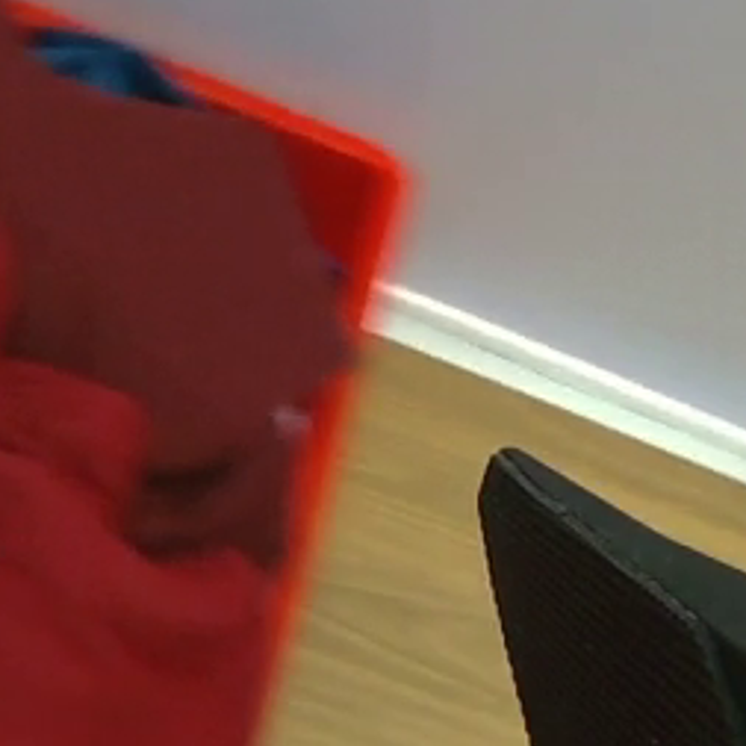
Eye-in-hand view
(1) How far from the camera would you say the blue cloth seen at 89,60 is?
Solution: 19.1 in
